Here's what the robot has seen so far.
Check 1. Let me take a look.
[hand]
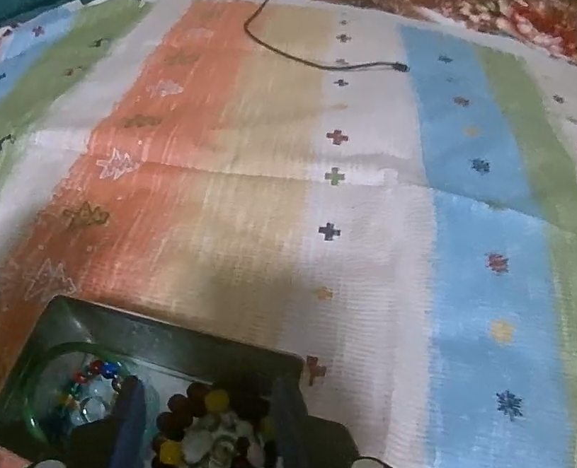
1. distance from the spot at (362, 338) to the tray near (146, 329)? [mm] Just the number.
135
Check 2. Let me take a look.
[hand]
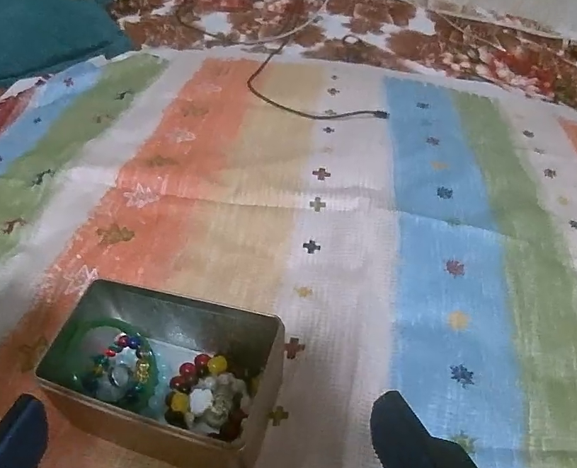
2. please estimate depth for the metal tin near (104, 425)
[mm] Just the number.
231
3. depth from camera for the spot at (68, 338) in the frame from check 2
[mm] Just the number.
256
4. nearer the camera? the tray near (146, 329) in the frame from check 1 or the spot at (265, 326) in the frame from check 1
tray near (146, 329) in the frame from check 1
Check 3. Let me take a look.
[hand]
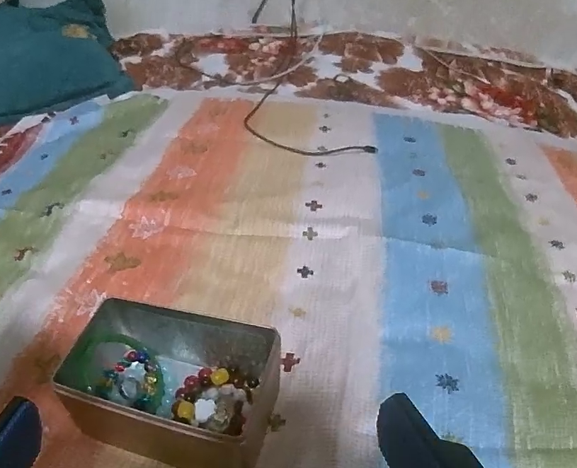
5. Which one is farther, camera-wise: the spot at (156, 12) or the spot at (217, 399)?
spot at (156, 12)
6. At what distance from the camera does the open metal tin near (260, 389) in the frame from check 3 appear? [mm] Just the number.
258
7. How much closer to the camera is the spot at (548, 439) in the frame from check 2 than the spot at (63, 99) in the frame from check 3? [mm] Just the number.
543
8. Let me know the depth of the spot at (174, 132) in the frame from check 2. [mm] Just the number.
551
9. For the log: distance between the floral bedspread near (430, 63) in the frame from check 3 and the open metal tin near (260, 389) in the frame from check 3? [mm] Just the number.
908
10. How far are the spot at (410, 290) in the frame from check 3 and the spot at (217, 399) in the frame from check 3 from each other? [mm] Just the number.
215
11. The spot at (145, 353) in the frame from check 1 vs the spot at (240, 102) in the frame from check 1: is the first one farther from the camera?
no
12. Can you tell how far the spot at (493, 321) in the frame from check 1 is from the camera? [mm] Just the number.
285
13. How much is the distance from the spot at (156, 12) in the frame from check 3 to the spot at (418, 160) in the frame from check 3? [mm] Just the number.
872
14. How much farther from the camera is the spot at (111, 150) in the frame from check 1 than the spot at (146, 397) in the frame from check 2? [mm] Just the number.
90
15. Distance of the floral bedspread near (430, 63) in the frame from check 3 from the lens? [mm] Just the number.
930
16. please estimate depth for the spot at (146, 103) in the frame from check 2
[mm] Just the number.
615
